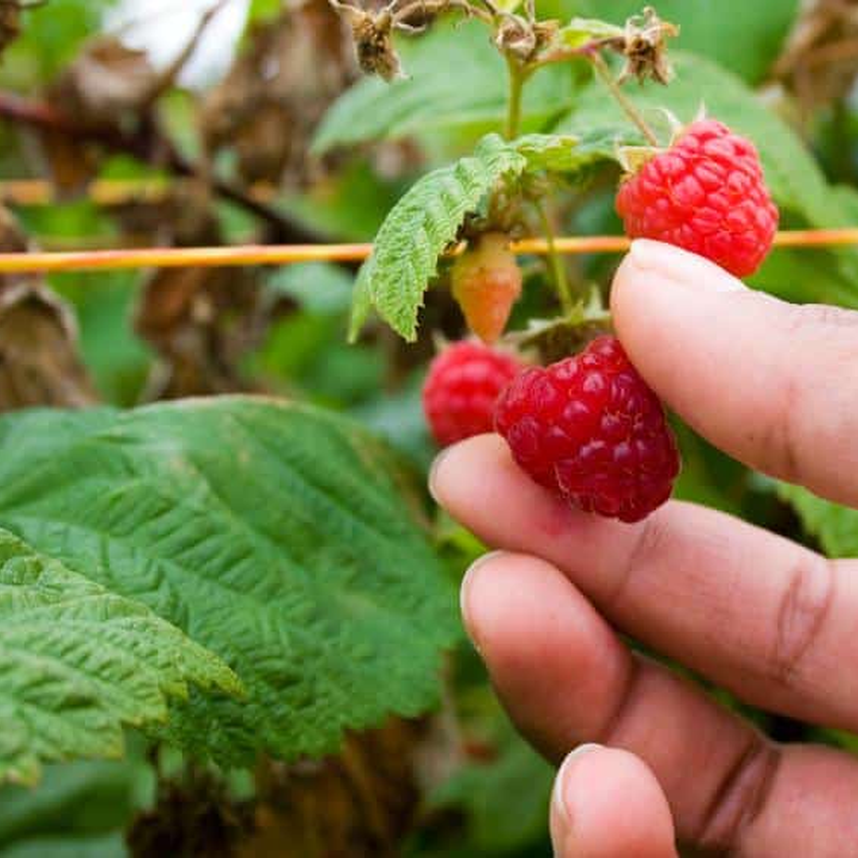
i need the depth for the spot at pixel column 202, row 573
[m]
approximately 0.236 metres
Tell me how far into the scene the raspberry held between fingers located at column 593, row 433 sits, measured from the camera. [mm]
approximately 214 millimetres
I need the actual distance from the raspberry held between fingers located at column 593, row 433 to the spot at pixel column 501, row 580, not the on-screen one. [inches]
approximately 0.9 inches
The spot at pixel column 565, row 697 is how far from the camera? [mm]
approximately 234 millimetres
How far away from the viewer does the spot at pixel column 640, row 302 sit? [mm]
approximately 209 millimetres
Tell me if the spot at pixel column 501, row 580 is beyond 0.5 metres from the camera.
no
